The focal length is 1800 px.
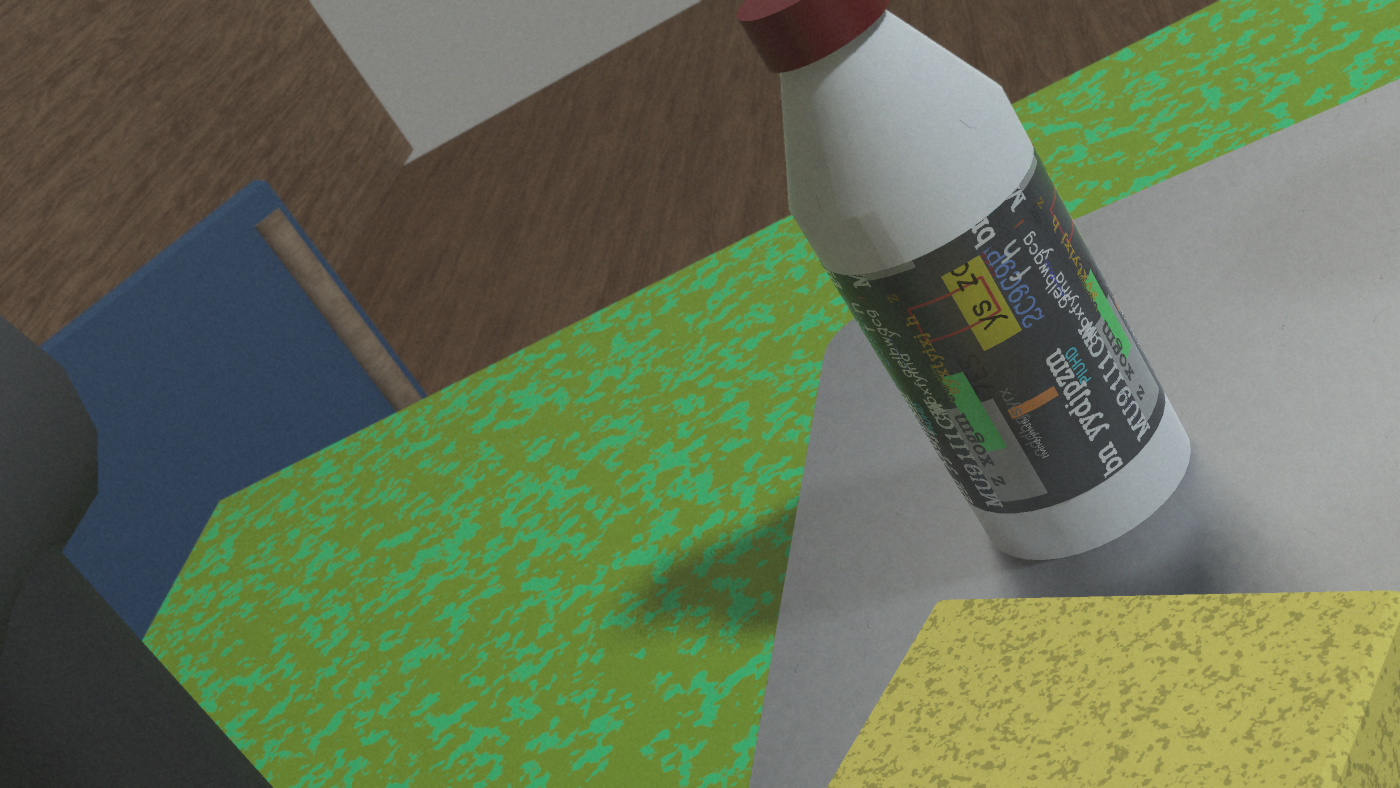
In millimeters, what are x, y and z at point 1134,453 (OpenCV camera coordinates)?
(99, 14, 409)

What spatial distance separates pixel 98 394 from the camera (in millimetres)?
1559

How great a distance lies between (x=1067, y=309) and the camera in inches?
15.54

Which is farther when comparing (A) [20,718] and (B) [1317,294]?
(B) [1317,294]

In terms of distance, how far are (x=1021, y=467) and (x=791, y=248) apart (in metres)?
0.267

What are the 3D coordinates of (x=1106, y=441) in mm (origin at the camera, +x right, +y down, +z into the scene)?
(91, 11, 405)

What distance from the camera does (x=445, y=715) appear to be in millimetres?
521

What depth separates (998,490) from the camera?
0.415 m

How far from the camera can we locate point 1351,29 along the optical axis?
0.561 metres

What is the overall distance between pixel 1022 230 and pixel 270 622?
0.360m

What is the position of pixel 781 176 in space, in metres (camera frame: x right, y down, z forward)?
(0.156, -0.417, 3.460)

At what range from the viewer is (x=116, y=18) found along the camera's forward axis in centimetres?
422.9

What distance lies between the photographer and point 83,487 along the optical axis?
338 millimetres

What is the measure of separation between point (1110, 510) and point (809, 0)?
0.136 meters

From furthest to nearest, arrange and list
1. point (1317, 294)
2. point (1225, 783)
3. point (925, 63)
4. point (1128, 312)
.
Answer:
point (1128, 312), point (1317, 294), point (925, 63), point (1225, 783)

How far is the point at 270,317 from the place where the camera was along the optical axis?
5.350 feet

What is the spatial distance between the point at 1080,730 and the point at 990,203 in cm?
11.7

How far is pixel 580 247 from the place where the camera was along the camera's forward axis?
3.764 m

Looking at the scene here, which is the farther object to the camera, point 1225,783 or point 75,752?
point 75,752

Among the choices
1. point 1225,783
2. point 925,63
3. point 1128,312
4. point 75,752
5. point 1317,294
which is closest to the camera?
point 1225,783

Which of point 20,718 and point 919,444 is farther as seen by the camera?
point 919,444

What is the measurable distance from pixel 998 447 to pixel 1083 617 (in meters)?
0.068

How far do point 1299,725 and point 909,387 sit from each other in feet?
0.452
